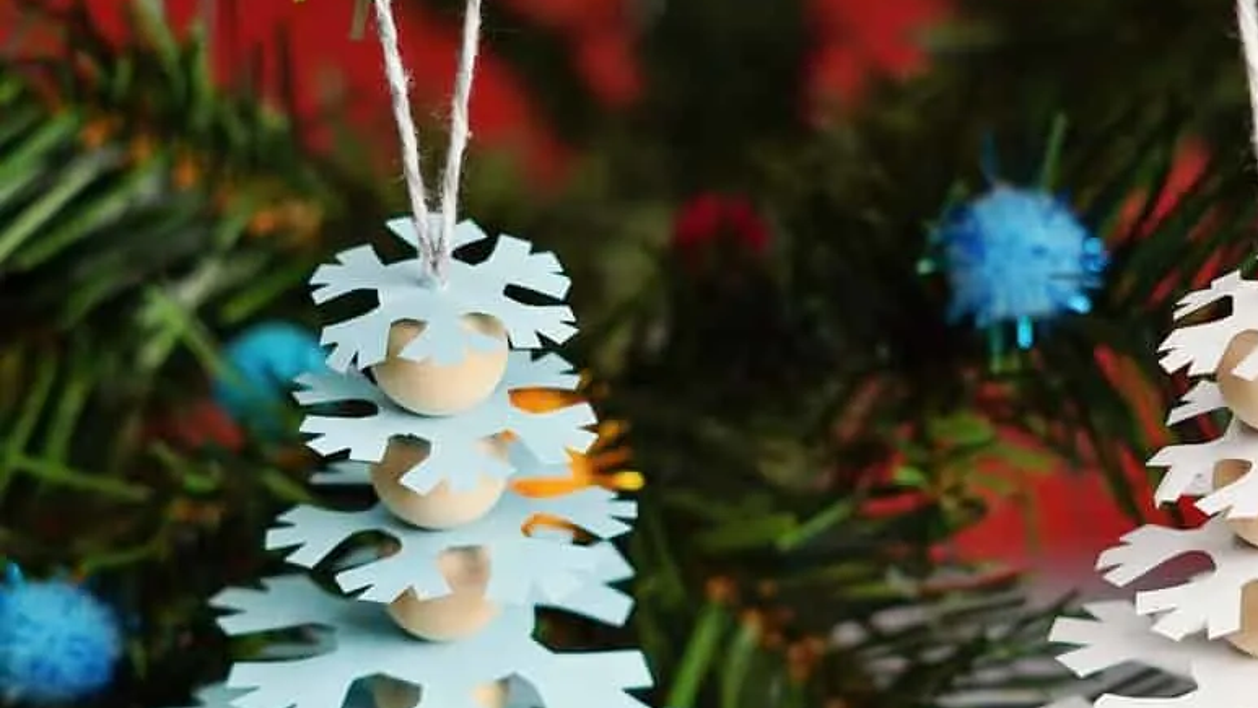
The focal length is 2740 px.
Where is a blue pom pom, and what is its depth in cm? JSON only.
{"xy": [1017, 261], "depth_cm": 41.0}
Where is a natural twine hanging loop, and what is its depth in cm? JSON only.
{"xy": [1253, 30], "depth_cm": 32.4}
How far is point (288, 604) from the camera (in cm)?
36.9
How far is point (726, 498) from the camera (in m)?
0.432
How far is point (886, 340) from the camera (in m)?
0.447
